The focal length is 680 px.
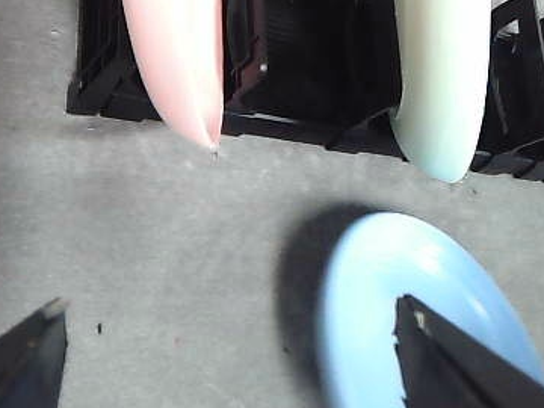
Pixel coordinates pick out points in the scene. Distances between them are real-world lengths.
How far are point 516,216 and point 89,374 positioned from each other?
0.34 m

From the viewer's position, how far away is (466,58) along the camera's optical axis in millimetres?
322

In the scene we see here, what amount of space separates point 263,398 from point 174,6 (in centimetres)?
22.8

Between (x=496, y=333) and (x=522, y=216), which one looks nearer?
(x=496, y=333)

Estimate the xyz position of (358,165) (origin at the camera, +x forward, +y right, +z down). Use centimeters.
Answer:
(46.3, 5.8, -2.6)

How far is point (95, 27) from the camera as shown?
13.56 inches

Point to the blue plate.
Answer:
[389, 322]

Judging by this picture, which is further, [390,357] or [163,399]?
[390,357]

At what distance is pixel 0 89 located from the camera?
1.134 feet

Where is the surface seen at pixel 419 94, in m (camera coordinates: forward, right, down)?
(0.353, 0.075, -0.056)

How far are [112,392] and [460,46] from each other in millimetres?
236

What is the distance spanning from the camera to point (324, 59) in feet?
1.50

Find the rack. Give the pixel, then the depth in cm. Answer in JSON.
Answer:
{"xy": [296, 49], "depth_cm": 44.9}

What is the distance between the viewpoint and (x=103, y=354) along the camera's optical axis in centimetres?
34.5

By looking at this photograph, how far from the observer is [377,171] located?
47.1 cm

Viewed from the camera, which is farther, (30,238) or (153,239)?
(153,239)

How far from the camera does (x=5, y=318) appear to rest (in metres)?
0.32

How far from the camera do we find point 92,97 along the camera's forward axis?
1.137ft

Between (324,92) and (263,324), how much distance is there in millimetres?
157
